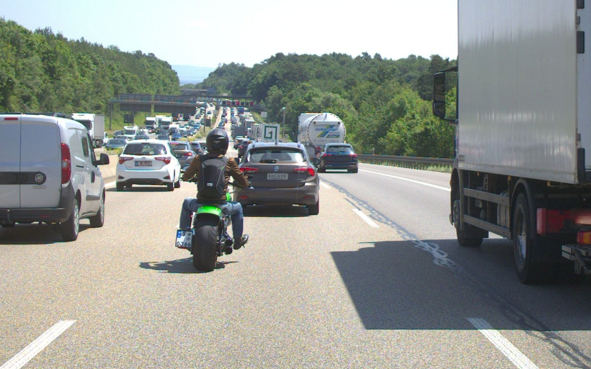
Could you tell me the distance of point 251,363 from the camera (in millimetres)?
9076

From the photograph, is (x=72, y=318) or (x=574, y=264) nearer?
(x=72, y=318)

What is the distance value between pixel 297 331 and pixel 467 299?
286cm

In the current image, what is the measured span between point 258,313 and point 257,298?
3.31 feet

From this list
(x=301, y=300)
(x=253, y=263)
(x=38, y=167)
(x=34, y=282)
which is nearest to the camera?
(x=301, y=300)

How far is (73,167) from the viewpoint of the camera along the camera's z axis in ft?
61.3

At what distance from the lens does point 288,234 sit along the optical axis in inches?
840

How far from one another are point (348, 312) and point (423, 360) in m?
2.62

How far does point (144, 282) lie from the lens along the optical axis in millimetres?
14198

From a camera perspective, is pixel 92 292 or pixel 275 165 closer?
pixel 92 292

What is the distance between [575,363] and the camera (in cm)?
922

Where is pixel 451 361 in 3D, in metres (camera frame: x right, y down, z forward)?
(1.10, 1.24, 9.24)

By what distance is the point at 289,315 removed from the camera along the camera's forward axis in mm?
11663

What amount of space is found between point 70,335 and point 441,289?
4872mm

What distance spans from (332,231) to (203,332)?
11.9 metres

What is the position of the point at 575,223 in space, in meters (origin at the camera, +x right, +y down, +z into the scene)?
(2.71, 0.37, 12.64)

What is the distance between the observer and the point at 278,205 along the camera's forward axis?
26.3 m

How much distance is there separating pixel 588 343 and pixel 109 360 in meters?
3.71

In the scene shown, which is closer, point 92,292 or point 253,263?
point 92,292

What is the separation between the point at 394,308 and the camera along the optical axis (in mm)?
12243

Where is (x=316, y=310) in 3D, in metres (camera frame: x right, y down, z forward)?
(0.19, 1.14, 11.91)

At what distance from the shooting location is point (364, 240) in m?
20.1

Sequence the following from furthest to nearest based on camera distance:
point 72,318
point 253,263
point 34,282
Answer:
point 253,263 > point 34,282 > point 72,318
